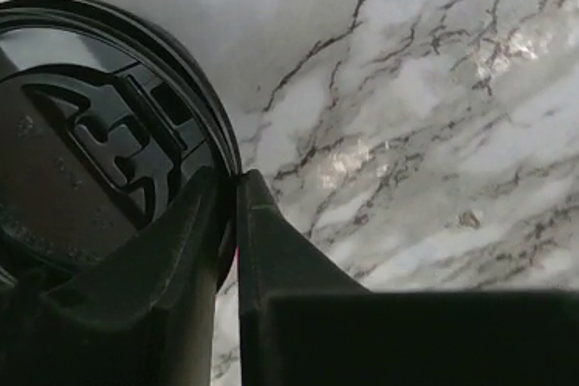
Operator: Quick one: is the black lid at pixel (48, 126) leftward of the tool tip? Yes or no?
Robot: yes
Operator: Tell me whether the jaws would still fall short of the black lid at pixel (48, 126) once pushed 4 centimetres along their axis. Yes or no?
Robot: no
